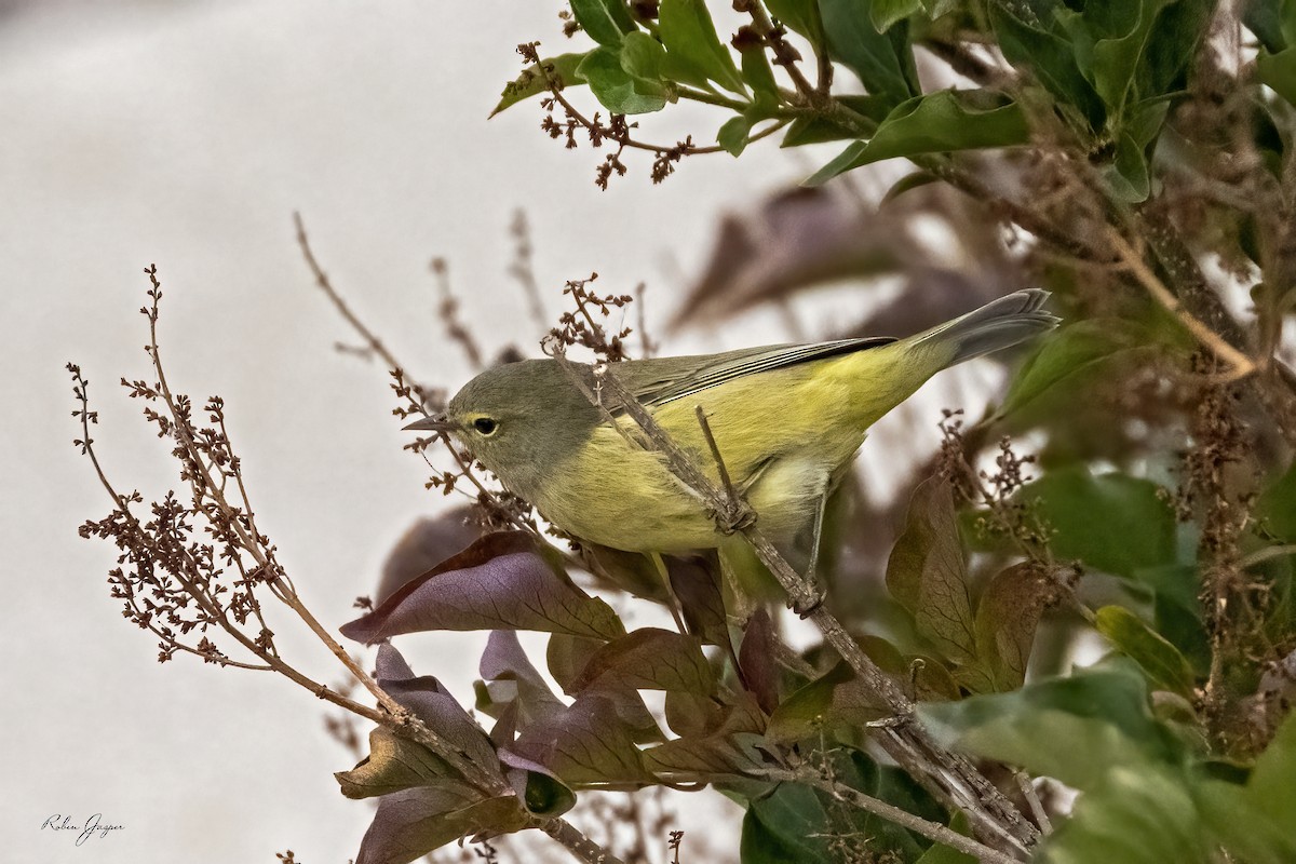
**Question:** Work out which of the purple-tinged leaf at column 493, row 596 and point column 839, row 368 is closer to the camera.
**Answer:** the purple-tinged leaf at column 493, row 596

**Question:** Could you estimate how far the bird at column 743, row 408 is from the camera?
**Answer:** 17.5 inches

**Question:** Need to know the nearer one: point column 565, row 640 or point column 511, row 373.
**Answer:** point column 565, row 640

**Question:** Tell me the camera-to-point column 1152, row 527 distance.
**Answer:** 13.1 inches

